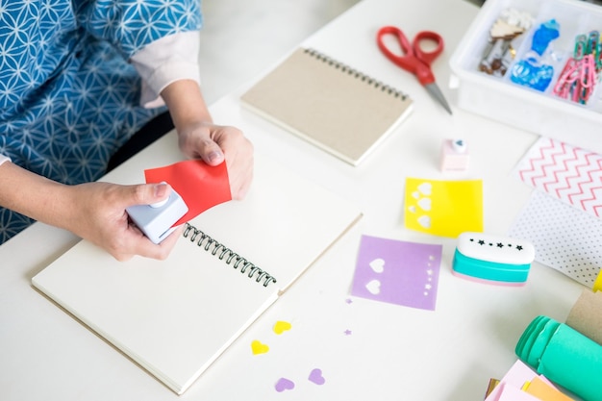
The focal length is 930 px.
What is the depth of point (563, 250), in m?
1.052
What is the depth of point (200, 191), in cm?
105.7
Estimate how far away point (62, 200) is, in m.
1.067
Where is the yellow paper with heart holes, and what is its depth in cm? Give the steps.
Pixel: (443, 206)
Endpoints: (404, 204), (482, 208)
Apparent span = sqrt((482 - 404)^2 + (208 - 204)^2) = 78 px
Physical span ≈ 9.2 cm
Distance from the camera = focal length * physical span / apparent span = 930 * 9.2 / 78 = 109.7 cm
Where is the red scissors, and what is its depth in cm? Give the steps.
Pixel: (415, 58)
Endpoints: (388, 26), (451, 112)
Apparent span = sqrt((451 - 388)^2 + (112 - 26)^2) = 107 px
Physical span ≈ 14.5 cm
Distance from the camera = focal length * physical span / apparent span = 930 * 14.5 / 107 = 126.0 cm
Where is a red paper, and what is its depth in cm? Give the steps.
Pixel: (194, 185)
Endpoints: (144, 171), (231, 194)
Apparent span = sqrt((231 - 144)^2 + (194 - 171)^2) = 90 px
Physical span ≈ 10.2 cm
Distance from the camera = focal length * physical span / apparent span = 930 * 10.2 / 90 = 105.4 cm
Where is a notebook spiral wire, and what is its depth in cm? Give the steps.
Pixel: (357, 74)
Endpoints: (304, 49), (407, 97)
Apparent span = sqrt((407 - 304)^2 + (97 - 49)^2) = 114 px
Physical span ≈ 15.0 cm
Distance from the camera = focal length * physical span / apparent span = 930 * 15.0 / 114 = 122.4 cm
